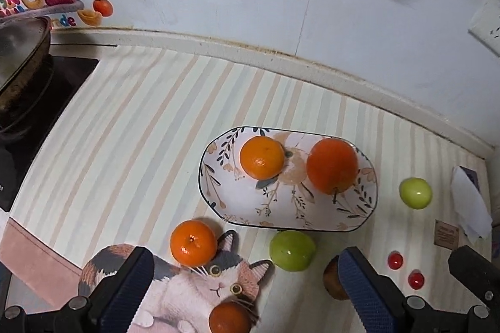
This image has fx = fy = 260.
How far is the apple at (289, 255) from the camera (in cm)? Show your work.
True size ≈ 5.3 cm
Edges: (284, 270), (298, 231)
Size in the image = √((298 - 284)² + (270 - 231)²) = 41 px
Depth = focal length × true size / size in the image = 260 × 5.3 / 41 = 33.6 cm
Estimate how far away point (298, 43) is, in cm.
42.2
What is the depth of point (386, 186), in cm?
40.1
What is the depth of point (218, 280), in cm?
33.4
